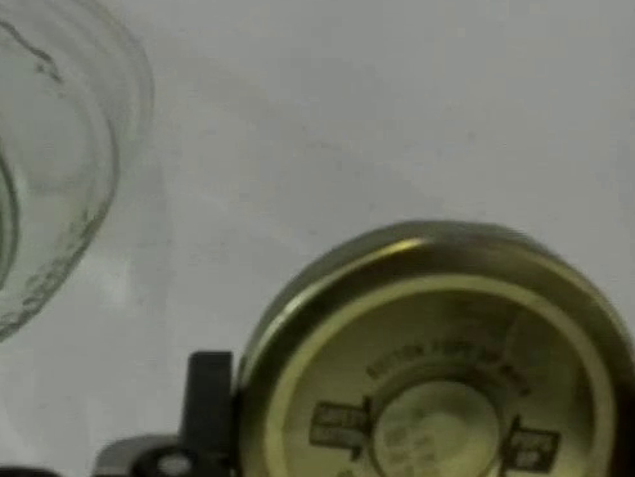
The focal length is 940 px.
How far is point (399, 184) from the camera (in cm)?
35.4
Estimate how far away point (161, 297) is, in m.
0.369
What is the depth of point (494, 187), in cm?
35.4
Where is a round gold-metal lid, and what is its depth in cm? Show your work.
Position in the image: (440, 422)
Edge pixels: (254, 391), (616, 439)
Apparent size = sqrt((616 - 254)**2 + (439 - 391)**2) = 365 px
Physical size ~ 5.6 cm
Distance from the camera = focal length * physical size / apparent size = 940 * 5.6 / 365 = 14.4 cm
